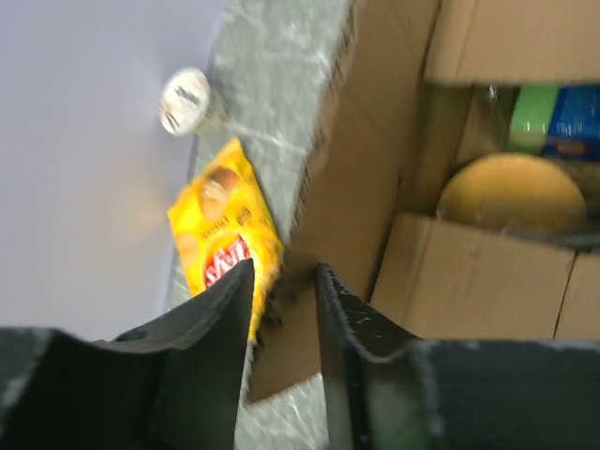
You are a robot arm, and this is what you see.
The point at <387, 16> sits 16 cm from the camera.
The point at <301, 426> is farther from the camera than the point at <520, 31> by 24 cm.
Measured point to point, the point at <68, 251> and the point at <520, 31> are 49 cm apart.
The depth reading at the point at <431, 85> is 22 cm.
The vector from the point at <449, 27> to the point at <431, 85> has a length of 3 cm.
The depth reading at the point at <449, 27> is 20 cm.
